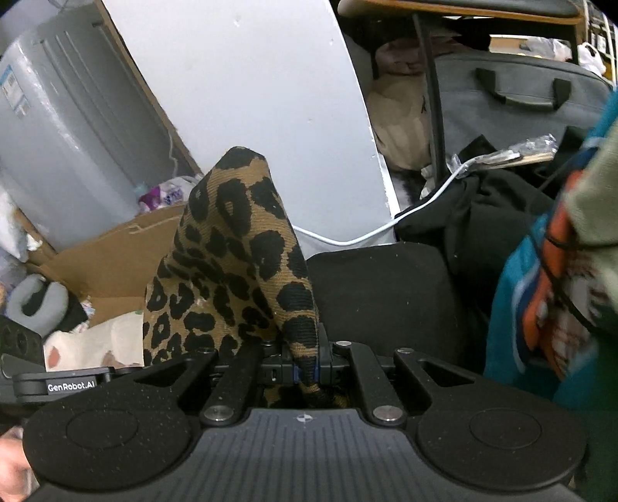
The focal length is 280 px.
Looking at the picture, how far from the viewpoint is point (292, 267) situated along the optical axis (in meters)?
0.09

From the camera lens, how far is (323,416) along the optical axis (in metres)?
0.06

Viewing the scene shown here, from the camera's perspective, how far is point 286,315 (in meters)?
0.09

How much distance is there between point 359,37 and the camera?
0.56 metres

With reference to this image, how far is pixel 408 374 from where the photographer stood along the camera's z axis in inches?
2.92

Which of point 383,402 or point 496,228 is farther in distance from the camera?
point 496,228

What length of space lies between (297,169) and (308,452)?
0.36 m

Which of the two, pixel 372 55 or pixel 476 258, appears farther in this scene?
pixel 372 55

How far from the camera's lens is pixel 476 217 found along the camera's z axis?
32.0 cm

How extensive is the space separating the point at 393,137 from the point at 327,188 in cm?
27.9

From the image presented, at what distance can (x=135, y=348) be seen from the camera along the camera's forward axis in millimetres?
525

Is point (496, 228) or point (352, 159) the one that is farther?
point (352, 159)

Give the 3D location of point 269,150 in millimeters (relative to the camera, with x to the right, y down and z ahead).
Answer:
(-45, -140, 347)

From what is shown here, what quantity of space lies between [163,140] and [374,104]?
1.931ft

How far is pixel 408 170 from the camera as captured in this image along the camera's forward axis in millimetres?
602

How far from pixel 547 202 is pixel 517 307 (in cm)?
21.3

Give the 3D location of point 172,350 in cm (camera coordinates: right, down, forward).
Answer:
(-8.1, 5.5, 15.7)
